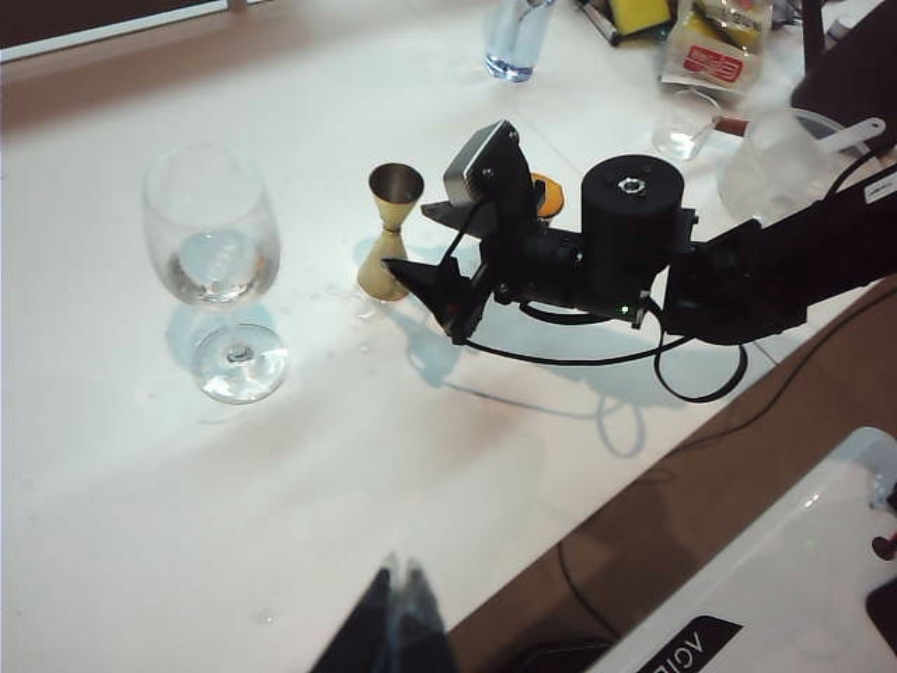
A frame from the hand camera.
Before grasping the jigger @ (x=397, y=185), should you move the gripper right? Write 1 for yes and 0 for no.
0
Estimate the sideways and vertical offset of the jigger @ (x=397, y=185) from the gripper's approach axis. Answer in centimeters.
In the tool frame, pointing the fingers straight at the jigger @ (x=397, y=185) calls for a shift of 4.4 centimeters to the left and 5.8 centimeters down.
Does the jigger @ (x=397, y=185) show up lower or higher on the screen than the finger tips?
In the photo, the jigger @ (x=397, y=185) appears higher than the finger tips.
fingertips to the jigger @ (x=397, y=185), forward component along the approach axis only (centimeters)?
The fingertips would draw even with the jigger @ (x=397, y=185) after a forward move of 42.9 centimeters.
